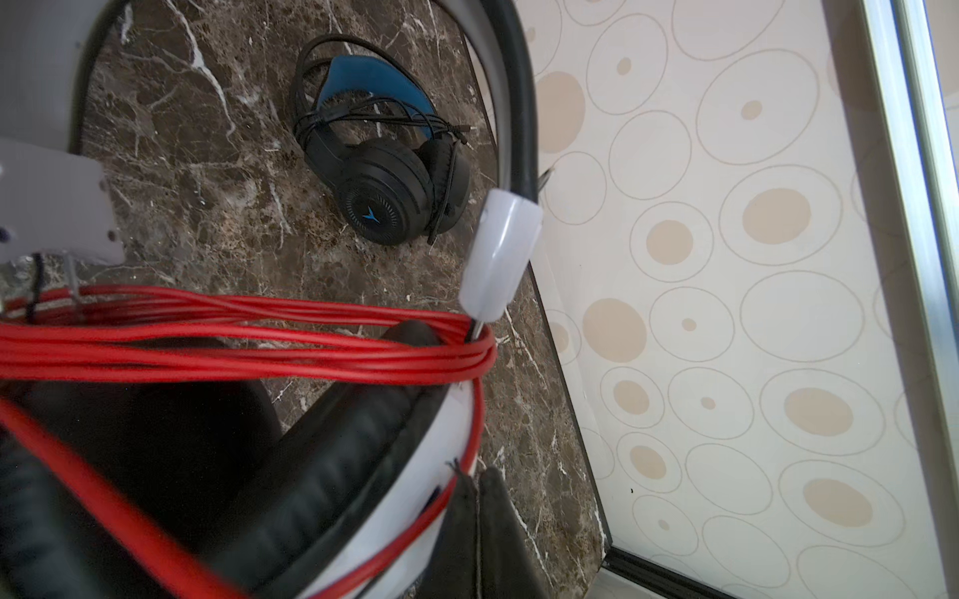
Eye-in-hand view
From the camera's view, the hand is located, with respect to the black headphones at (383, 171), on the right.
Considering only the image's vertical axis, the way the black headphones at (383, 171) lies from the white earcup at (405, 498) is up.
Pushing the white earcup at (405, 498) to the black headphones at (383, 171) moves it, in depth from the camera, farther
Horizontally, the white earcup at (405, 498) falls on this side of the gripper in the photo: left
